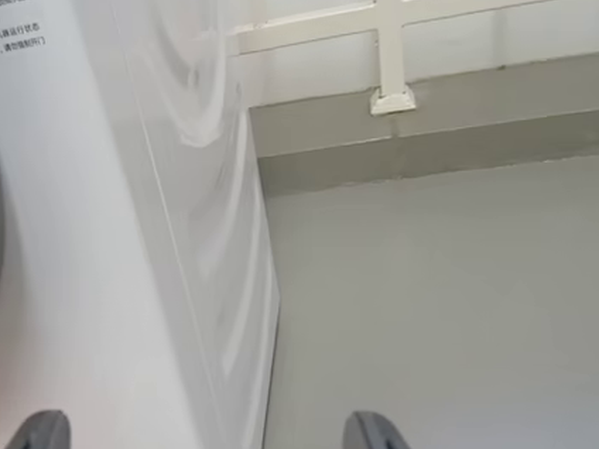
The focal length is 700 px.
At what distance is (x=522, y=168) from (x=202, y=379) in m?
0.783

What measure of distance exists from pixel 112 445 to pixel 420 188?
0.768 m

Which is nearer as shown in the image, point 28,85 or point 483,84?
point 28,85

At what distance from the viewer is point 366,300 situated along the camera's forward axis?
90.1 centimetres

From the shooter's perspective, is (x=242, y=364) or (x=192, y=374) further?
(x=242, y=364)

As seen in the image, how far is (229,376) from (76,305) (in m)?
0.194

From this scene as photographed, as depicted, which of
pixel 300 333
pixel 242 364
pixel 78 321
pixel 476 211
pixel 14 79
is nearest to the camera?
pixel 14 79

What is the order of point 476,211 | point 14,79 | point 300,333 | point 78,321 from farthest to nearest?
point 476,211
point 300,333
point 78,321
point 14,79

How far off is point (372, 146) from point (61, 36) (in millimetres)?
863

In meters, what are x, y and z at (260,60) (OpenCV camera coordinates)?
(-0.074, -0.288, 1.288)

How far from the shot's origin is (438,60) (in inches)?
52.76

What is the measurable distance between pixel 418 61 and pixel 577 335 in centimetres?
69.0

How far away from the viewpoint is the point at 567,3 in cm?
129.7

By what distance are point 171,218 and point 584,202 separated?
2.442 ft

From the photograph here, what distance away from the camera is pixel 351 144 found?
3.834ft

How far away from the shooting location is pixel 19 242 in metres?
0.389

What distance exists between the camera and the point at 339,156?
1.176 metres

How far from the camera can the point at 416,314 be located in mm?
859

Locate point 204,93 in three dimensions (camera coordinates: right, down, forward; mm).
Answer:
(-76, -102, 562)

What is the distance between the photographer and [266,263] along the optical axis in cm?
79.6

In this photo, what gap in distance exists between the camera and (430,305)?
2.856 ft

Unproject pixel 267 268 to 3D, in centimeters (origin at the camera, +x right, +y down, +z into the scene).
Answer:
(-3.8, 5.2, 81.4)

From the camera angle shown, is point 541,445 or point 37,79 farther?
point 541,445
